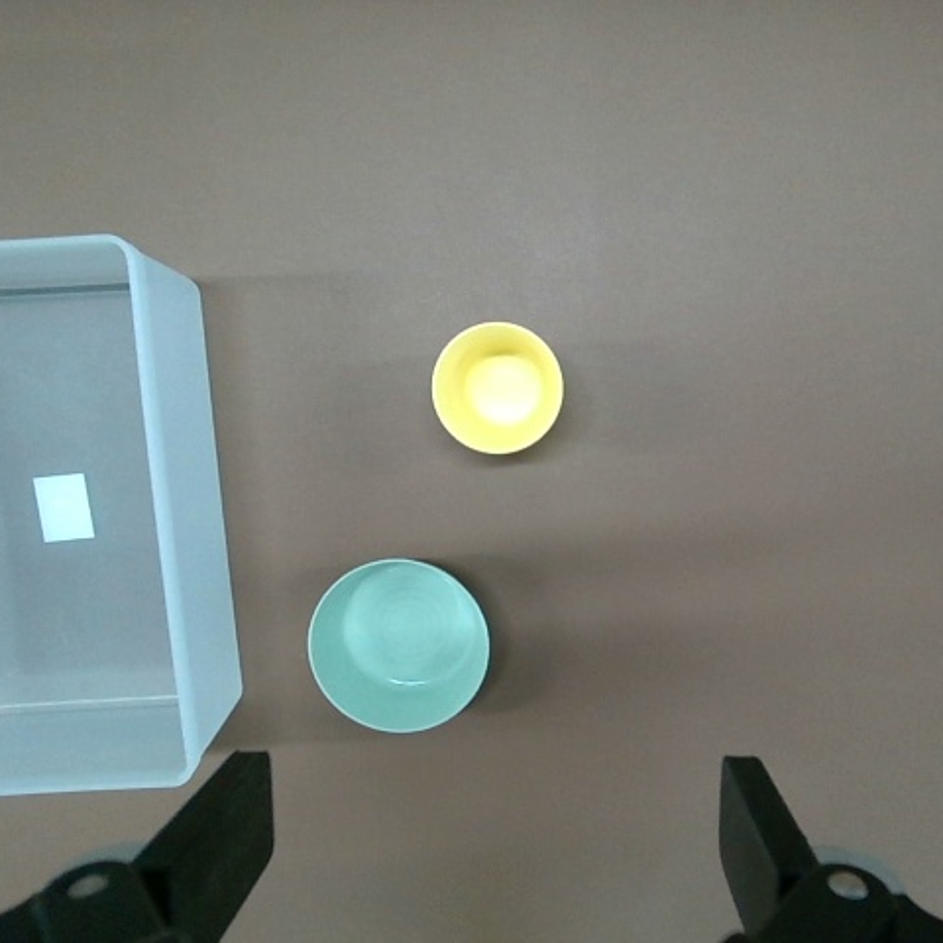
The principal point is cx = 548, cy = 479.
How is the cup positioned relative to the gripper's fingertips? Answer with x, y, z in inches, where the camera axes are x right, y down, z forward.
-1.0, -4.9, 14.0
